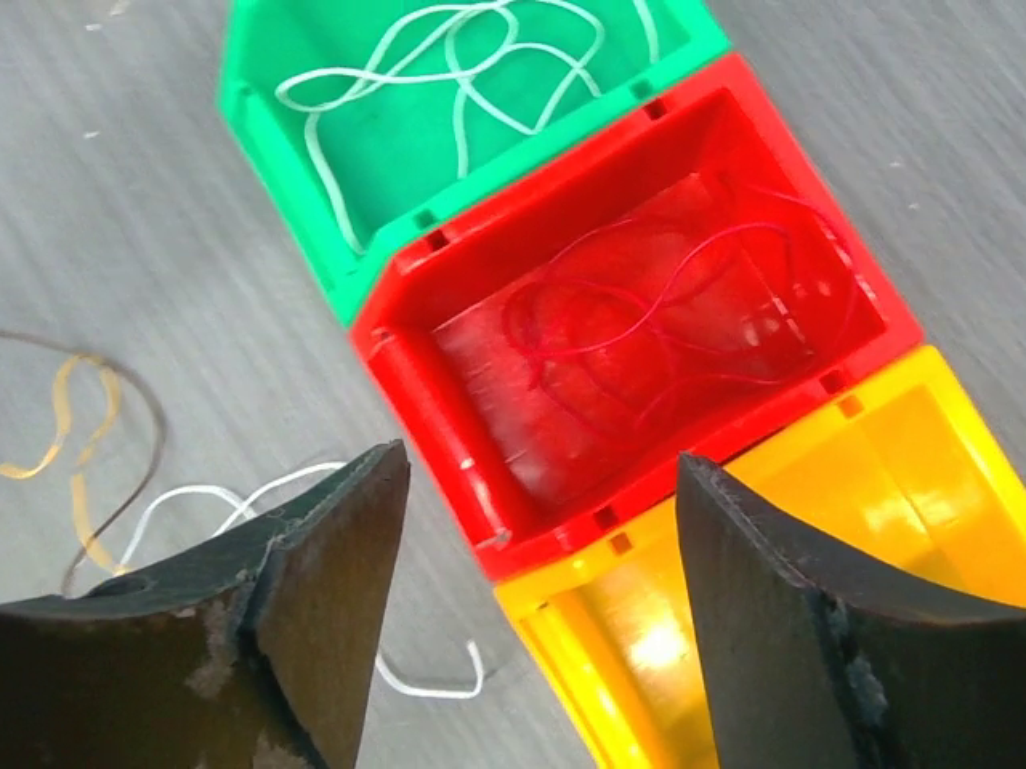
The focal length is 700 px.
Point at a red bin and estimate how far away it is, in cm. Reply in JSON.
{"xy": [650, 303], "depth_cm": 31.5}
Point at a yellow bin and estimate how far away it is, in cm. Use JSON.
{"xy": [885, 468], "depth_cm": 30.0}
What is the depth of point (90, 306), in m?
0.336
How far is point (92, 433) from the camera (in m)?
0.331
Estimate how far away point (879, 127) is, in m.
0.316
